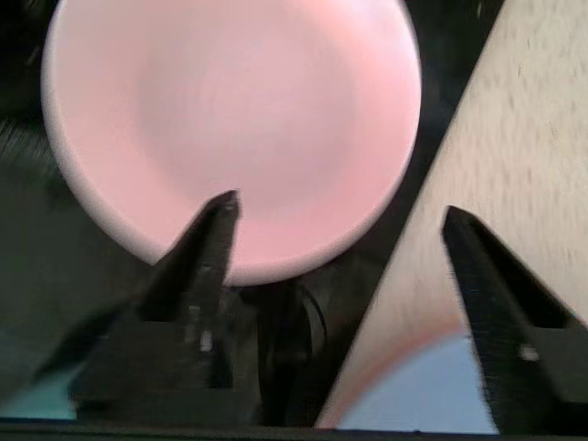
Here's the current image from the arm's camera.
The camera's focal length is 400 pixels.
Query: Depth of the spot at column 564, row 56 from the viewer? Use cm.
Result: 19.7
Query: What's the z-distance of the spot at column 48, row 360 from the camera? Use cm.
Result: 17.9
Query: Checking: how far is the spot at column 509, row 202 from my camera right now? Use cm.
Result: 20.4
